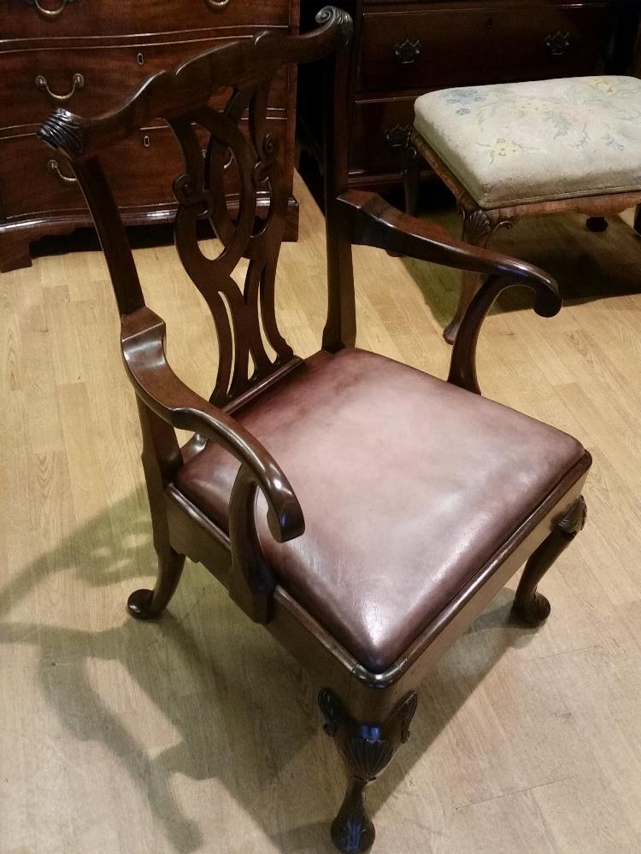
farther from camera: the chair arm scroll at 205,421 than the chair rear leg at 157,481?
Answer:
No
When you look at this photo, can you tell me which of the two, the cabriole front leg at 543,562 or the brown leather seat cushion, is positioned farther away from the camera that took it? Reply in plain English.
Answer:
That would be the cabriole front leg.
Could you check which is nearer to the camera, the spot at pixel 564,641 or the spot at pixel 240,104? Reply in plain English.
Answer:
It looks like the spot at pixel 240,104 is nearer.
i need the depth for the spot at pixel 250,659
Report lengths in m. No need to be exact. Reply in plain English.
Answer:
Approximately 2.0 m.
What is the depth value of the spot at pixel 96,641, in m? No need to be exact. Reply in plain English.
Answer:
It's 2.0 m away.
How far apart, point to point, are the chair arm scroll at 205,421 and the chair rear leg at 157,481, in m? No need to be exact. Reply in plain English.
Answer:
Just about 0.3 m.
Tell me how far it is between the cabriole front leg at 543,562 and the brown leather seat cushion at 388,493. Report lengths in m. No need to be exact. Reply in plain English.
Answer:
About 0.4 m, straight-line.
